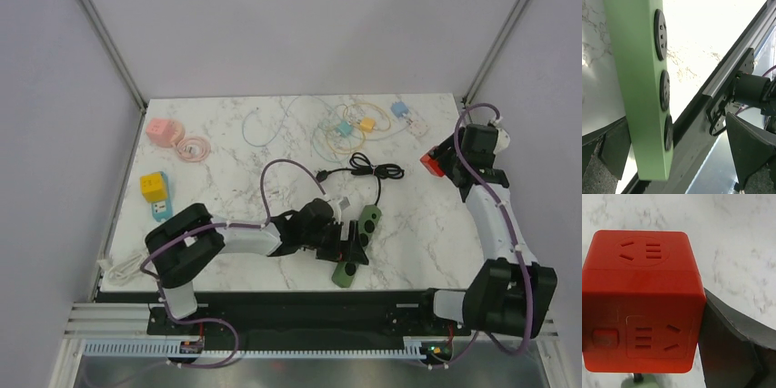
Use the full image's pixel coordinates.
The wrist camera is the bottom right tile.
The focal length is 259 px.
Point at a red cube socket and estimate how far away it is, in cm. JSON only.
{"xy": [640, 295], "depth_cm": 11.2}
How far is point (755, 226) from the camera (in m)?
0.276
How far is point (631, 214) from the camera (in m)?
0.344
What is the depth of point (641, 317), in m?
0.118
